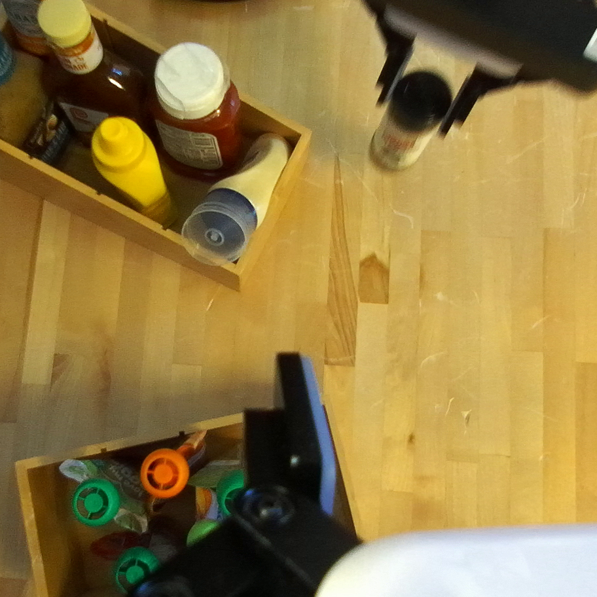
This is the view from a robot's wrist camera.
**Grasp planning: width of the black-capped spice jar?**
4.2 centimeters

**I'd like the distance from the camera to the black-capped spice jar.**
54.8 centimeters

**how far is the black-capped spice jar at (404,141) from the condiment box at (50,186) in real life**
30.2 centimeters

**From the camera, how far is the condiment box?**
60.8 centimeters

